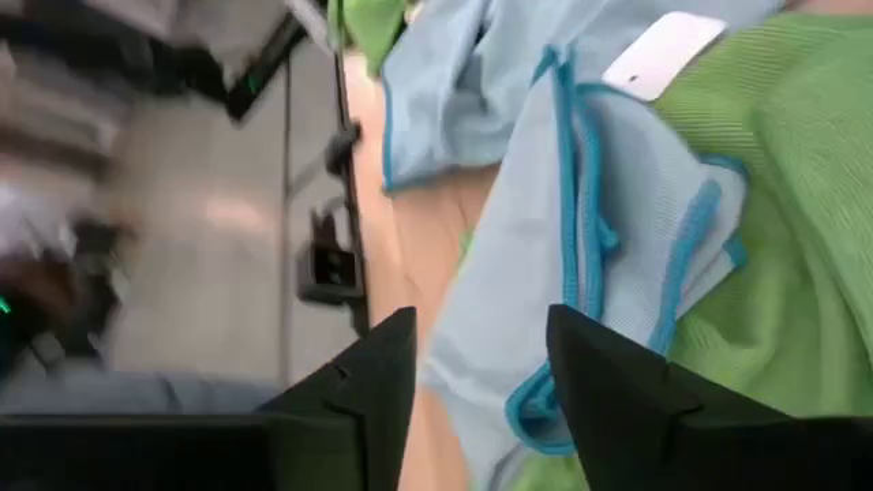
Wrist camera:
| forward distance from fingertips along the approach axis to the white tag @ (641, 74) (cm) | 14.4 |
| gap fingertips the green towel @ (768, 107) (cm) | 16.1 |
| the white tag @ (641, 74) side relative to gripper (left/right) | right |
| the white tag @ (641, 74) vertical misalignment, end effector frame (cm; positive means down) | -6.1 |
